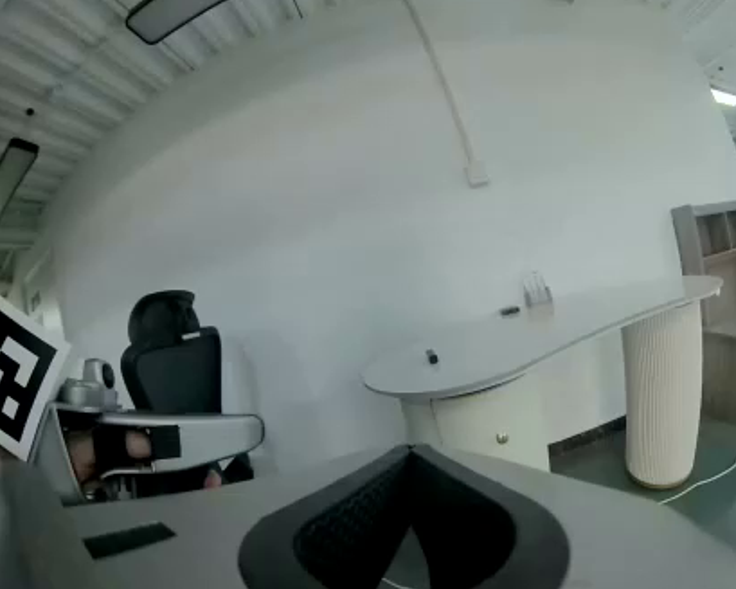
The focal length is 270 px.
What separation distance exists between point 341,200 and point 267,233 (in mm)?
355

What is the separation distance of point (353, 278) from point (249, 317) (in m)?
0.515

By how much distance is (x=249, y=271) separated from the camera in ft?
3.936

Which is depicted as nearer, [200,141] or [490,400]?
[490,400]

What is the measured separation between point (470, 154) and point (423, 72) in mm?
468

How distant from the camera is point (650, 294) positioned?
538 millimetres

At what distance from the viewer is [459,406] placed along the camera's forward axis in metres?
0.509

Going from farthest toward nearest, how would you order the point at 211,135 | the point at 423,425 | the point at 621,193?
1. the point at 211,135
2. the point at 621,193
3. the point at 423,425

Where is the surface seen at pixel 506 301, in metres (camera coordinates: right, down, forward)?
(0.542, 0.025, 0.975)

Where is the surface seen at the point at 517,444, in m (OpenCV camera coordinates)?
(0.317, 0.330, 0.485)

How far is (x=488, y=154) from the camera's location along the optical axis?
0.979 metres

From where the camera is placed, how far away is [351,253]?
3.611 ft

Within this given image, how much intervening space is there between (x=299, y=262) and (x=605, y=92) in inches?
65.96

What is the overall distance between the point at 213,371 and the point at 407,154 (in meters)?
1.220

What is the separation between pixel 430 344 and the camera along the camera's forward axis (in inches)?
32.36

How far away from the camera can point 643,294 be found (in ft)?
1.850

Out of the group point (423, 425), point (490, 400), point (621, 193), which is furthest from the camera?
point (621, 193)

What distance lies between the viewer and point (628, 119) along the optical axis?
2.690 ft

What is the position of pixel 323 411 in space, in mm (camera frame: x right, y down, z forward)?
(-207, 507, 1141)

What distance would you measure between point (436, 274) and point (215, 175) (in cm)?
116.2

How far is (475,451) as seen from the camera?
500 mm

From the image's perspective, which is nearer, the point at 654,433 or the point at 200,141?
the point at 654,433

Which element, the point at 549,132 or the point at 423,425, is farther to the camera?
the point at 549,132
